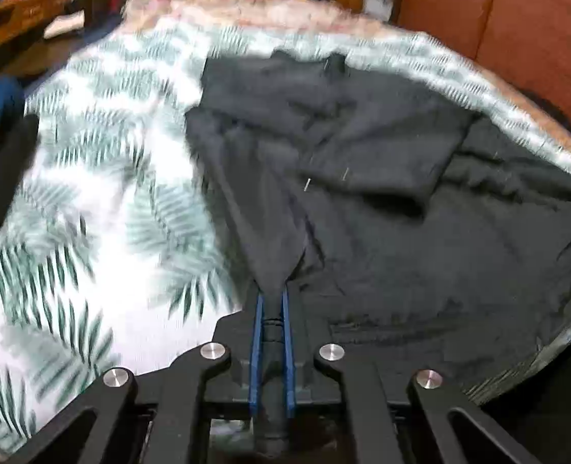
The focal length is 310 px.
(1) What's the distance from my viewpoint to the spot at <151, 174> in centimetres?
Solution: About 27.7 cm from the camera.
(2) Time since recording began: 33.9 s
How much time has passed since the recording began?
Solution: 33.9 s
(3) Which is at a greater distance from the camera, the spot at <161, 30> or the spot near <382, 188>?
Solution: My answer is the spot at <161, 30>.
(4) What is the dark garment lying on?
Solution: A white cloth with green leaves
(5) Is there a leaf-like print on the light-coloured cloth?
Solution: Yes, the pale cloth has a green leaf-like print.
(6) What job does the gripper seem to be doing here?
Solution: It seems to be handling a dark garment, perhaps to fold or straighten it.
(7) Could you estimate how far the spot near <87, 198> is from the camera in centimetres?
Solution: 23.2 cm.
